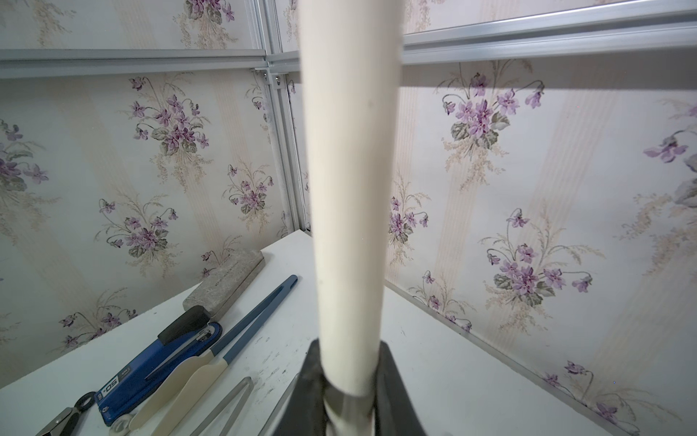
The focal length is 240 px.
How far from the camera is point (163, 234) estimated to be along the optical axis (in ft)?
1.617

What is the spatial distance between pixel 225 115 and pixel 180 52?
0.389 feet

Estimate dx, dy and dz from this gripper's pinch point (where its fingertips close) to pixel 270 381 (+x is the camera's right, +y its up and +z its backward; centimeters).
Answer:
(-11.6, -17.0, -25.6)

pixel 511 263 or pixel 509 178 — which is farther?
pixel 511 263

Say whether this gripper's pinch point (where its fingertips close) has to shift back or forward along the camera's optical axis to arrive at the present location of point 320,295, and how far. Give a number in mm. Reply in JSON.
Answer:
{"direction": "back", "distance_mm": 21}

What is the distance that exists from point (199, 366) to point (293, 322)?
0.144m

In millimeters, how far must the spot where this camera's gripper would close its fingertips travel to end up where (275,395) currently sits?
317

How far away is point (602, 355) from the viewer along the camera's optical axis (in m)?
0.314

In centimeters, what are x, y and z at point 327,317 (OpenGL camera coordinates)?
(-0.7, -2.8, -7.3)

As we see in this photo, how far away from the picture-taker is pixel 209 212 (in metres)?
0.542

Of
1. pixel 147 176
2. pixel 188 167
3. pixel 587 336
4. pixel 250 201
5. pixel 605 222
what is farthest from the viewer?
pixel 250 201

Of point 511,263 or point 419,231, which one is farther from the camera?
point 419,231

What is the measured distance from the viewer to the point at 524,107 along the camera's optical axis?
0.288 meters

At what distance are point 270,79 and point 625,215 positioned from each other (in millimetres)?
593

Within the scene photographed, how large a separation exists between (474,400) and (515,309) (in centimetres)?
13.8

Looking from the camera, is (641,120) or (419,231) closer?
(641,120)

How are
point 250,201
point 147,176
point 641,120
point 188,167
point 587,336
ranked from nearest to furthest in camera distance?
point 641,120
point 587,336
point 147,176
point 188,167
point 250,201

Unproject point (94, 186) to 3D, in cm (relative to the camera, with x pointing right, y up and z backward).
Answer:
(-42.6, 4.7, -40.5)

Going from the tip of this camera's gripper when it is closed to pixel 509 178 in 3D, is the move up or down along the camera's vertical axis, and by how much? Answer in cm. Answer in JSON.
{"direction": "up", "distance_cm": 9.7}

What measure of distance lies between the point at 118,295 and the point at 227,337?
262mm

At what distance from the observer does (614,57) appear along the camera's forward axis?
0.230 meters

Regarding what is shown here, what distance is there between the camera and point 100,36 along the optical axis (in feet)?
1.187

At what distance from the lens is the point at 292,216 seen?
68.8cm

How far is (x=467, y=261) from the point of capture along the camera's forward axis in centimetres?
39.8

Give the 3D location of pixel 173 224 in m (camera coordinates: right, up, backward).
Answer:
(-0.364, -0.016, -0.501)

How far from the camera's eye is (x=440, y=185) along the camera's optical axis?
38.8 centimetres

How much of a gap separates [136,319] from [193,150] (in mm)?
311
